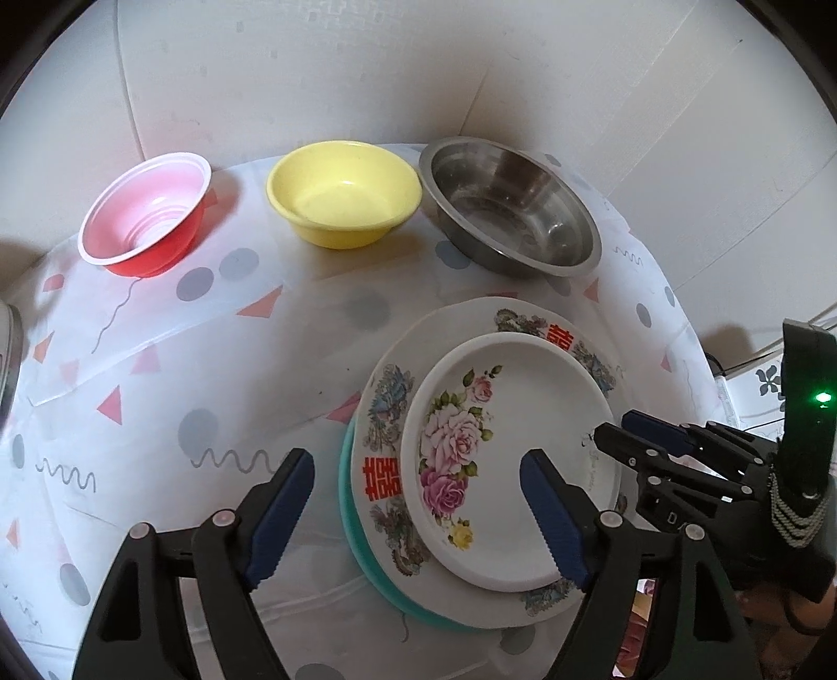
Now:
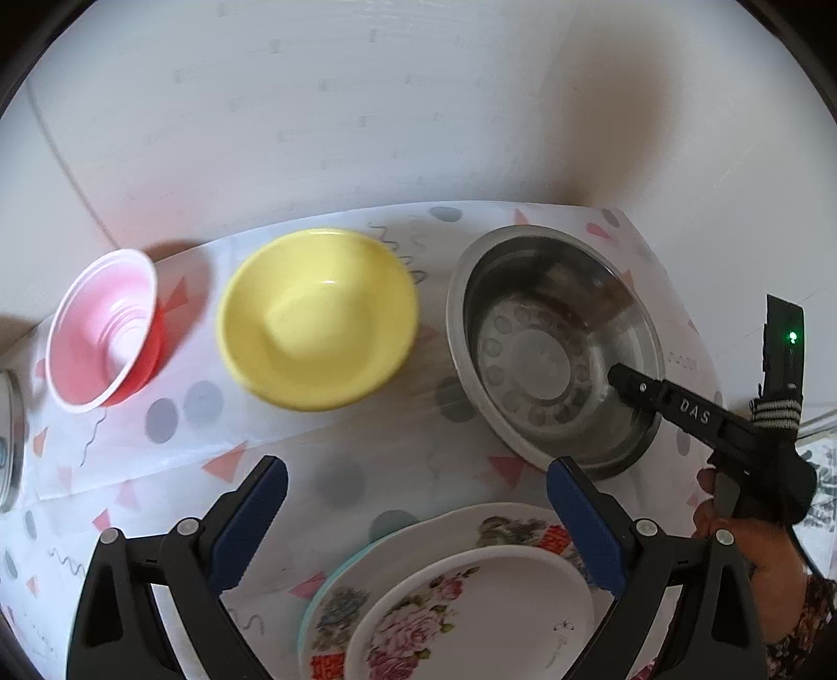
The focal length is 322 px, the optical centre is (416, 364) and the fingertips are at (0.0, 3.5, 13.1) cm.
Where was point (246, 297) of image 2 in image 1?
[284, 181]
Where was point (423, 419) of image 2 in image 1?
[427, 265]
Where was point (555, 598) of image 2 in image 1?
[572, 401]
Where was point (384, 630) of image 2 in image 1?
[430, 435]
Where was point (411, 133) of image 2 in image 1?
[396, 90]
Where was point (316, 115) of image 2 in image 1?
[330, 70]
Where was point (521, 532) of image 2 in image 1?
[528, 328]
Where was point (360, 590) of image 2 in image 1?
[406, 372]
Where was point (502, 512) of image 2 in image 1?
[509, 306]
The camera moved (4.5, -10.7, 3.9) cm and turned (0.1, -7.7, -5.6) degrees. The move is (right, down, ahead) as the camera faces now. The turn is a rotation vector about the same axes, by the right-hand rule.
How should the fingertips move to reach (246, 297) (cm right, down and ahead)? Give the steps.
Match in image 1: (284, 181)
Lens distortion: too large to triangulate
Depth by eye ~ 17.5 cm
Right of the camera ~ -10.4 cm
Down from the camera ~ -4.1 cm
From the fingertips = (right, down, depth) - fingertips = (-10.4, -4.1, 17.5) - (0.0, 3.5, 13.1) = (-10.4, -7.6, 4.4) cm
Between the fingers? no
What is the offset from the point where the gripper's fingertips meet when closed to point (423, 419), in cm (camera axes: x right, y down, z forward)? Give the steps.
Match in image 1: (427, 265)
Lens distortion: small
Corrected for the turn = (427, 265) rotated by (-0.1, 7.7, 5.6) degrees = (481, 268)
Shift in y = 268 - 419 = -151 px
Pixels from centre = 268 - 364 = -96 px
Depth = (focal length * move down - pixels from centre * move ahead) / shift = (322 * (-10.7) - (-96) * 3.9) / (-151) = (-3445.4 - (-374.4)) / (-151) = -3071 / (-151) = 20.3 cm
Right of the camera = (x - centre x) * depth / focal length = (423 - 416) * 20.3 / 322 = 0.4 cm
Down from the camera = (y - centre y) * depth / focal length = (419 - 364) * 20.3 / 322 = 3.5 cm
From the fingertips = (right, down, depth) - fingertips = (0.4, 3.5, 20.3) - (0.0, 3.5, 13.1) = (0.4, 0.0, 7.2) cm
Between the fingers? no
